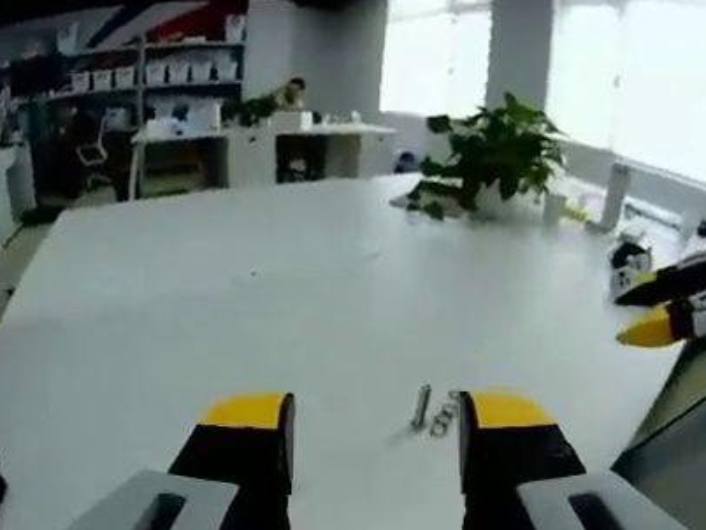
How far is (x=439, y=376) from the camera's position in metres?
0.431

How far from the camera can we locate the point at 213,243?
75.0 centimetres

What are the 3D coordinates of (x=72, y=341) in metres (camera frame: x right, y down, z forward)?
(-0.399, 0.119, 0.412)

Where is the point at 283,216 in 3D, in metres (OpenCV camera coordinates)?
(-0.177, -0.121, 0.929)

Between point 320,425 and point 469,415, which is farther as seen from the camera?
point 320,425

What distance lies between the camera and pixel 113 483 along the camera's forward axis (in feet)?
0.815

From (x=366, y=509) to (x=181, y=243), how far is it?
655 millimetres

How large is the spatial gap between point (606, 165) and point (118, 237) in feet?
8.601

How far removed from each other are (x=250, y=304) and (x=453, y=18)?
3.503m

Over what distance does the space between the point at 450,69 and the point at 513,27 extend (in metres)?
0.929

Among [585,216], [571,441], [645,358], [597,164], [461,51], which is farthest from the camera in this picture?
[461,51]

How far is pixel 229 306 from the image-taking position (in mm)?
547

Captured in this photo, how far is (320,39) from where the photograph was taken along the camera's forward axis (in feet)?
16.213

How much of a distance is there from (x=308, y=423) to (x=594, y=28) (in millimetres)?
2816

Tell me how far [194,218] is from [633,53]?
262.6 cm

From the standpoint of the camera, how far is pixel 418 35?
10.998 feet

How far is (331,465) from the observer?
31.2cm

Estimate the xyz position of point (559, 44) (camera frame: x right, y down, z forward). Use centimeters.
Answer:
(145.8, -153.3, 199.2)

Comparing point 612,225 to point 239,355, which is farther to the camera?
point 612,225

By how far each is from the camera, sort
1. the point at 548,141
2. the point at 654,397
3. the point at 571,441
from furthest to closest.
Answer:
1. the point at 548,141
2. the point at 654,397
3. the point at 571,441

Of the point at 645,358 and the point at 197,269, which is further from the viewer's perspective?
the point at 197,269

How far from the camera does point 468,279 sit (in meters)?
0.666

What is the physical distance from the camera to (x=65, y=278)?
555mm
